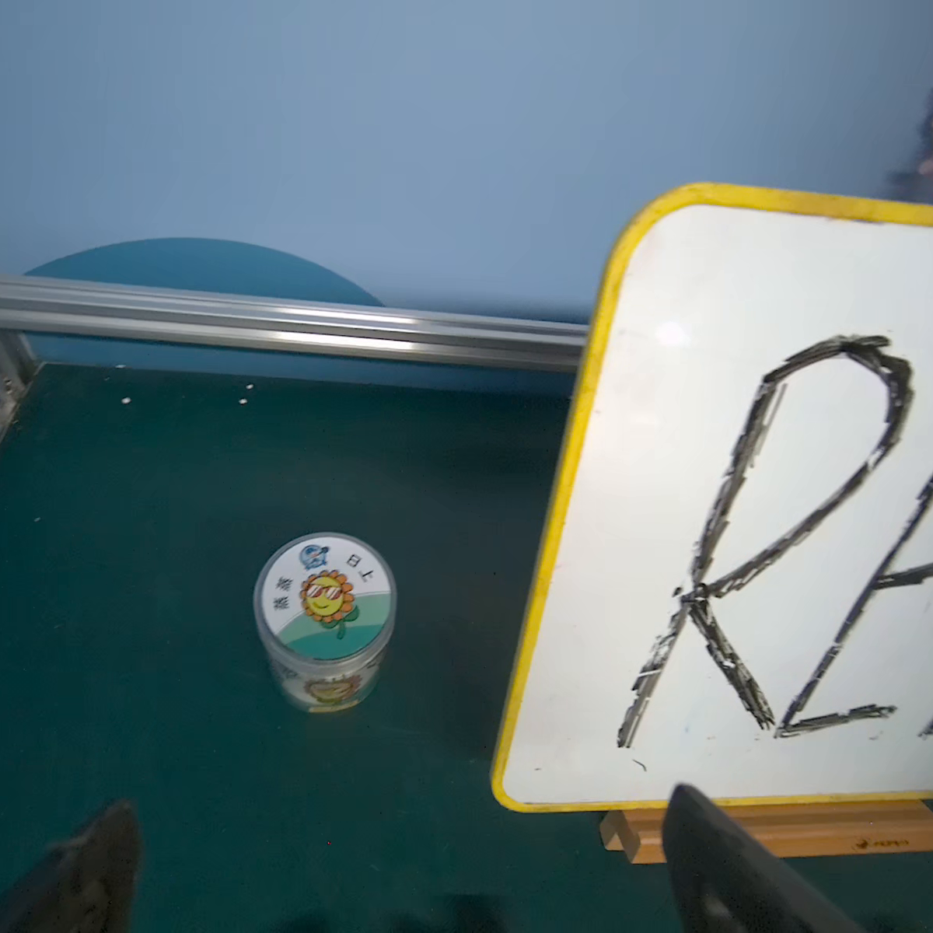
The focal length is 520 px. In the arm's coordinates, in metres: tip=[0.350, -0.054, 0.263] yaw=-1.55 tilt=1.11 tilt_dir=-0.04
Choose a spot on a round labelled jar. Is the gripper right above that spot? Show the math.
Round labelled jar: pixel (325, 588)
Going straight down, the gripper lands at: (345, 887)
Gap right in the image ≈ -0.022 m
Gap up in the image ≈ 0.129 m
Image right, in the arm's axes = (cos(yaw), sin(yaw)) = (cos(-1.55), sin(-1.55)) = (0.021, -1.000)
Image up, in the arm's axes = (-sin(yaw), cos(yaw)) = (1.000, 0.021)
Move = gap right × image right + gap up × image up = -0.022 × (0.021, -1.000) + 0.129 × (1.000, 0.021) = (0.129, 0.025) m
New position = tip + move = (0.350, -0.054) + (0.129, 0.025) = (0.479, -0.029) m
Length of the move = √(0.129² + 0.025²) = 0.131 m
Lined up (within 0.02 m)? 0.131 ≥ 0.02, so no
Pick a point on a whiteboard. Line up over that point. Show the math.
Whiteboard: pixel (843, 594)
Going straight down, the gripper lands at: (345, 887)
Gap right in the image ≈ 0.213 m
Gap up in the image ≈ 0.094 m
Image right, in the arm's axes = (cos(yaw), sin(yaw)) = (cos(-1.55), sin(-1.55)) = (0.021, -1.000)
Image up, in the arm's axes = (-sin(yaw), cos(yaw)) = (1.000, 0.021)
Move = gap right × image right + gap up × image up = 0.213 × (0.021, -1.000) + 0.094 × (1.000, 0.021) = (0.098, -0.211) m
New position = tip + move = (0.350, -0.054) + (0.098, -0.211) = (0.448, -0.265) m
Length of the move = √(0.098² + (-0.211)²) = 0.233 m
Lined up before moving (within 0.02 m)? 0.233 ≥ 0.02, so no
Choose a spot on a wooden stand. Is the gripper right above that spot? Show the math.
Wooden stand: pixel (797, 830)
Going straight down, the gripper lands at: (345, 887)
Gap right in the image ≈ 0.242 m
Gap up in the image ≈ 0.021 m
Image right, in the arm's axes = (cos(yaw), sin(yaw)) = (cos(-1.55), sin(-1.55)) = (0.021, -1.000)
Image up, in the arm's axes = (-sin(yaw), cos(yaw)) = (1.000, 0.021)
Move = gap right × image right + gap up × image up = 0.242 × (0.021, -1.000) + 0.021 × (1.000, 0.021) = (0.026, -0.242) m
New position = tip + move = (0.350, -0.054) + (0.026, -0.242) = (0.376, -0.296) m
Length of the move = √(0.026² + (-0.242)²) = 0.243 m
Lined up (within 0.02 m)? 0.243 ≥ 0.02, so no
